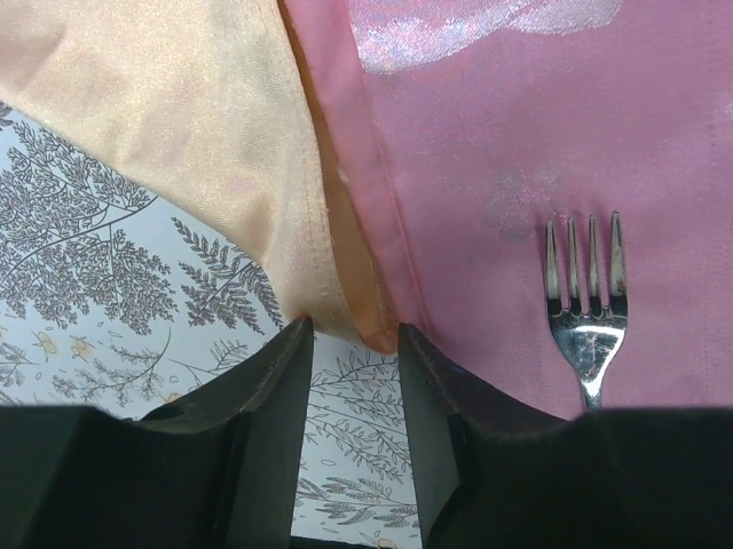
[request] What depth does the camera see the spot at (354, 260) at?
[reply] 6 inches.
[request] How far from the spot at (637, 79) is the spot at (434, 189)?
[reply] 2 inches.
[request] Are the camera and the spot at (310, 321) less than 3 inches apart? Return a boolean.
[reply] False
